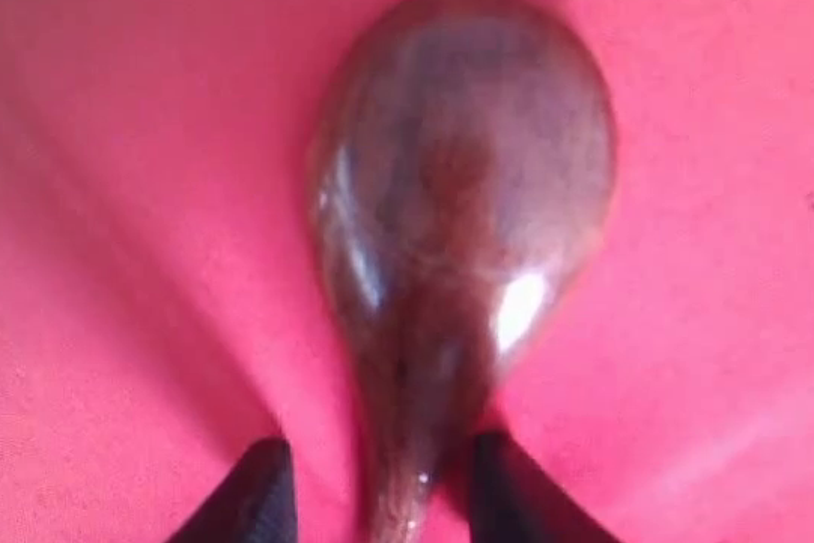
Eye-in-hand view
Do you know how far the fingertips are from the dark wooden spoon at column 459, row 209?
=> About 52 millimetres
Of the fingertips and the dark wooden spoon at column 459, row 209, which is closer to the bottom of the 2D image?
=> The fingertips
